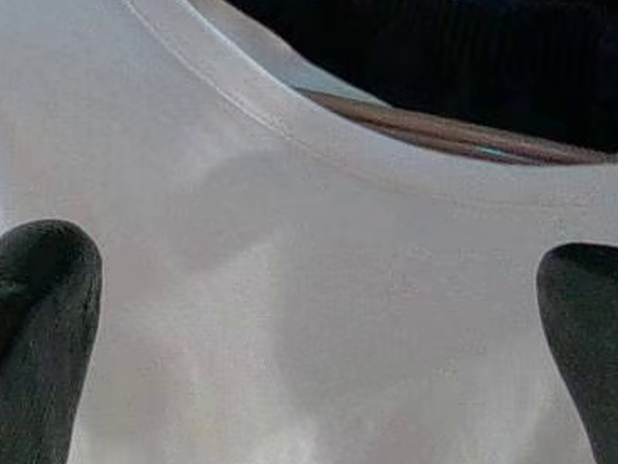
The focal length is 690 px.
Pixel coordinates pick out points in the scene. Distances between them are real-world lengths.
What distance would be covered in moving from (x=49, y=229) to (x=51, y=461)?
0.103ft

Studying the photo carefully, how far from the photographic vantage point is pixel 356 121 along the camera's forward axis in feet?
0.656

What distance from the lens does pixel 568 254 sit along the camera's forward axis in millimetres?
102

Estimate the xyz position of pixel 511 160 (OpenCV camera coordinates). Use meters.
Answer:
(0.056, -0.020, 0.192)

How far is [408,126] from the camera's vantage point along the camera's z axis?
0.645ft

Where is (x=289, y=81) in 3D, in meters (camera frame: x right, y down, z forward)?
(-0.006, -0.044, 0.200)

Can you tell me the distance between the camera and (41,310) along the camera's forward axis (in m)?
0.074

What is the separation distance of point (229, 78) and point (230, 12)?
0.062 feet

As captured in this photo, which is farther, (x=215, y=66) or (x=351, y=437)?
(x=351, y=437)

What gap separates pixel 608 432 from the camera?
8.5 cm

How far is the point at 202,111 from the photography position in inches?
8.47

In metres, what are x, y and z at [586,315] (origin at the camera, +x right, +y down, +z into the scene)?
(0.037, 0.011, 0.094)

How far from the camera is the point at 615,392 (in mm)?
85

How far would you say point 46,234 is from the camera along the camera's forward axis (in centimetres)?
9.2

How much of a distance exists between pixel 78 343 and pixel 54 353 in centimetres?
1.2

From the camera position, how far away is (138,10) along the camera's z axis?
0.200 m

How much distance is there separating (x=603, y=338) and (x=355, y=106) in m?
0.124

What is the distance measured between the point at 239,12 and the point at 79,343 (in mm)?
134

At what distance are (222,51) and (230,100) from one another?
1.6cm
